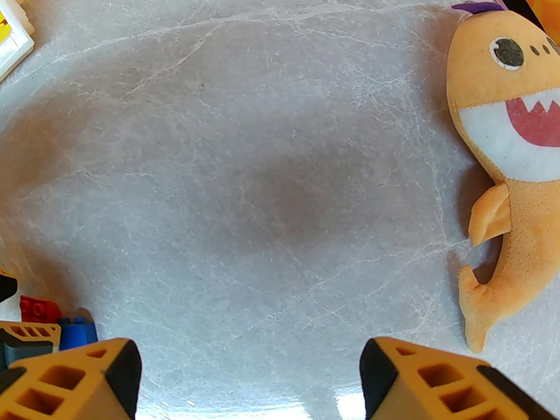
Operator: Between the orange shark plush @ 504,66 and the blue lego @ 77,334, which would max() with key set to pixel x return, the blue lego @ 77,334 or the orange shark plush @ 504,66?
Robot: the orange shark plush
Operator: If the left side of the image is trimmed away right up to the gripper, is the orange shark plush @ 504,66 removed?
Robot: no
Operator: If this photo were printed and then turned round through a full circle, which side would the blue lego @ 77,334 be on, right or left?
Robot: left
